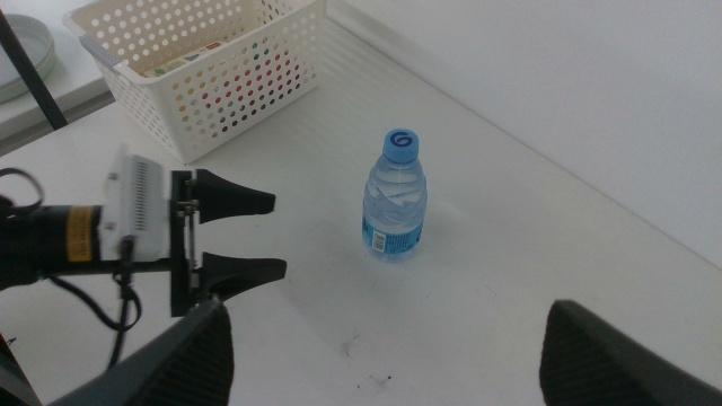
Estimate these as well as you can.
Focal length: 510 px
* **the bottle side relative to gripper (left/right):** right
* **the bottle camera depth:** 49.1 cm
